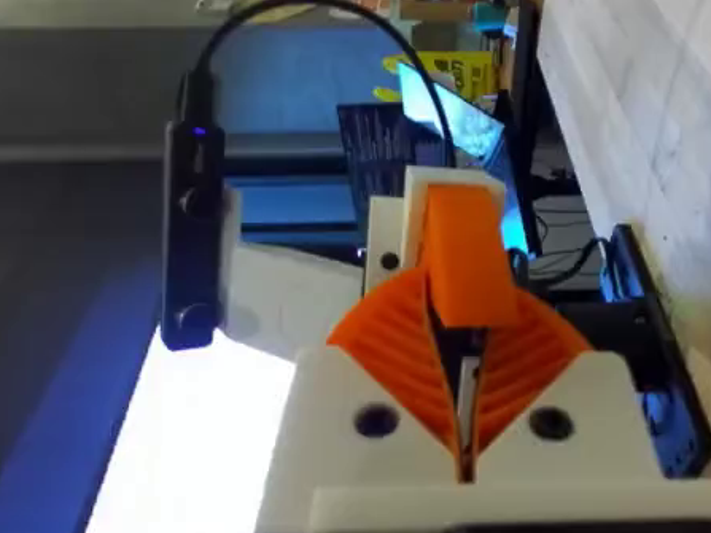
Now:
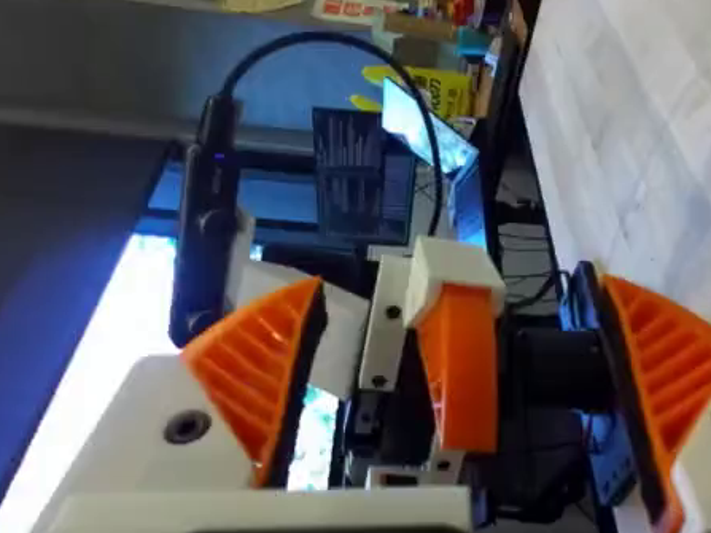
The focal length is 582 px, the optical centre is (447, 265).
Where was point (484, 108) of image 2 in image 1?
[508, 82]
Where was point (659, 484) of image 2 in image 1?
on the gripper
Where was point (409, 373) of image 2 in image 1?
hidden
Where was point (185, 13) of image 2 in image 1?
[206, 31]
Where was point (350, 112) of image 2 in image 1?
[375, 105]
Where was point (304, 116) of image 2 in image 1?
[332, 117]
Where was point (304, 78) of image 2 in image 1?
[328, 79]
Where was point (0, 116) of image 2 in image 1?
[50, 156]
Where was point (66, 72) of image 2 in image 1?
[103, 105]
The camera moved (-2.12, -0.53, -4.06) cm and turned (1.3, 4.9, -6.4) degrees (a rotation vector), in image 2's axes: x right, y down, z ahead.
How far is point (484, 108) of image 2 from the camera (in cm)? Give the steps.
Match in image 1: (508, 82)
Lens distortion: small
Without the rotation = (508, 82) rotated by (-1.3, -4.9, 6.4) degrees = (477, 103)
Parallax in x = 477 - 484 = -7 px, too small to triangulate
Estimated depth ≈ 164.3 cm
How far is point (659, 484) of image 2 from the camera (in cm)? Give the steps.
Match in image 1: it moves with the camera, so can't triangulate
Estimated depth ≈ 10.8 cm
